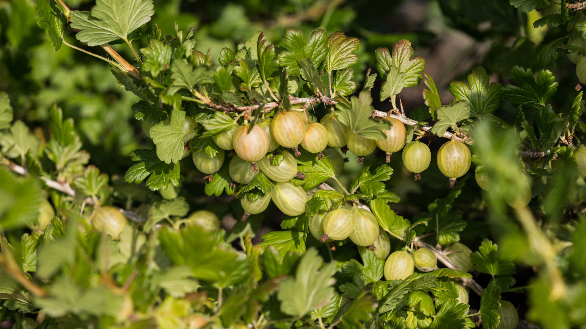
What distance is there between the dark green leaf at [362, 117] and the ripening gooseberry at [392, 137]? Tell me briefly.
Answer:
About 2.4 cm.
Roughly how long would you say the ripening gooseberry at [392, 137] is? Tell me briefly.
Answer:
I'd put the ripening gooseberry at [392, 137] at 2.3 cm.
